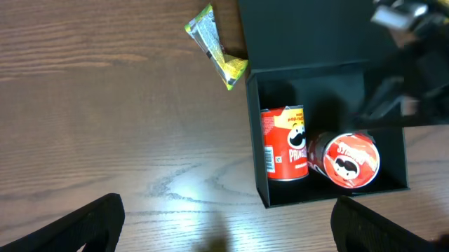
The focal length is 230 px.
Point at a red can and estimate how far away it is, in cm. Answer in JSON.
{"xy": [283, 119], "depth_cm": 30.8}
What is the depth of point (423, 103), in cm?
17.2
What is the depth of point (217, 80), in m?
0.374
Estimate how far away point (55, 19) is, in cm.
36.3
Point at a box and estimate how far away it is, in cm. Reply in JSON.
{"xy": [316, 42], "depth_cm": 29.5}
